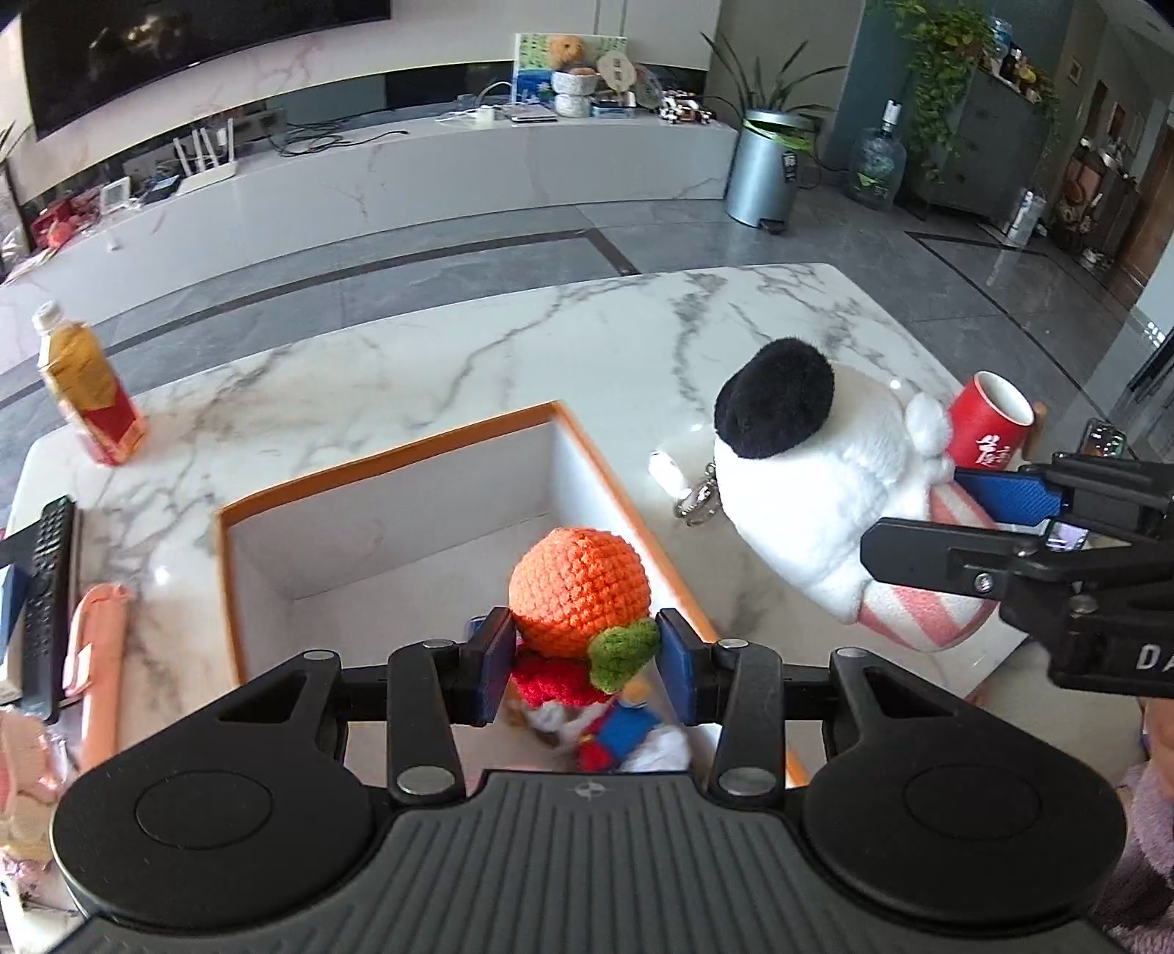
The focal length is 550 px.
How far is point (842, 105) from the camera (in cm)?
185.7
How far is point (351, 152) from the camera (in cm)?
125.4
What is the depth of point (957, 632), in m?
0.143
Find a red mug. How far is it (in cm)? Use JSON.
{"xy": [992, 419], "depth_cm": 43.0}
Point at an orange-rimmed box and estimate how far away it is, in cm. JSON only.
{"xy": [376, 555], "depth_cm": 34.5}
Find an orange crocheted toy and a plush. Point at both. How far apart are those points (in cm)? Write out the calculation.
Orange crocheted toy: at (580, 597), depth ≈ 13.5 cm
Plush: at (817, 448), depth ≈ 14.7 cm
Gap in the image plane ≈ 7.8 cm
Depth gap = 14.7 - 13.5 = 1.2 cm
Straight-line distance = √(gap in the image plane² + depth gap²) = √(7.8² + 1.2²) = 7.9 cm
